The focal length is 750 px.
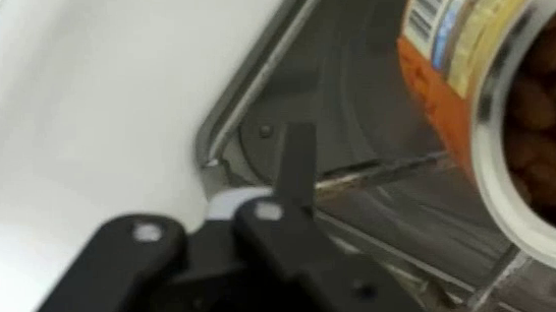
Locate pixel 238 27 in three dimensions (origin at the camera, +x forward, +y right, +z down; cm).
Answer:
(23.9, -1.3, -4.1)

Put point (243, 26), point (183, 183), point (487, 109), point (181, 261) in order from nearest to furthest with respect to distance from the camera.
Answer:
point (181, 261) → point (487, 109) → point (243, 26) → point (183, 183)

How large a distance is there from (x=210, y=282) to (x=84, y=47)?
0.133m

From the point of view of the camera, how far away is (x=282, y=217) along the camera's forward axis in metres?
0.122

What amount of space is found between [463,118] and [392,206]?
111 millimetres

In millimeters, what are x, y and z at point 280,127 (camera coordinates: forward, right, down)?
(257, 1, -10)

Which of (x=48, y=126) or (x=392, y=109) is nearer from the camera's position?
(x=48, y=126)

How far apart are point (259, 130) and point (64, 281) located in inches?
6.04

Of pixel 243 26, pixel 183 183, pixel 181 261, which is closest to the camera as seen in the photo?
pixel 181 261

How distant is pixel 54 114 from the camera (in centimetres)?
23.8

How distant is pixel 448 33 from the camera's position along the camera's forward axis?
0.562ft

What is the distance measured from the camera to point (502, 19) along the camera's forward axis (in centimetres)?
15.1

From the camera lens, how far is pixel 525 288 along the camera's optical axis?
1.015 feet

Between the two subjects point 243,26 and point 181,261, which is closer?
point 181,261

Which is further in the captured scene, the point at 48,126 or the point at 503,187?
the point at 48,126

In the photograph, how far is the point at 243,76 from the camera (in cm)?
24.6

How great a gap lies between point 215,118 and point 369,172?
5.4 centimetres

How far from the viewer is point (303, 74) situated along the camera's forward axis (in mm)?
249

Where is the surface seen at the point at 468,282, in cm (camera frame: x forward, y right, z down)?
(27.9, 7.1, 4.6)

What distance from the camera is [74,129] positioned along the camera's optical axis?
24.3cm

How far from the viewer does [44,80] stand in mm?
231

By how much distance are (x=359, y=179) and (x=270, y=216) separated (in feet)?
0.401

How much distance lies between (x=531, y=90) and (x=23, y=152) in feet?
0.512
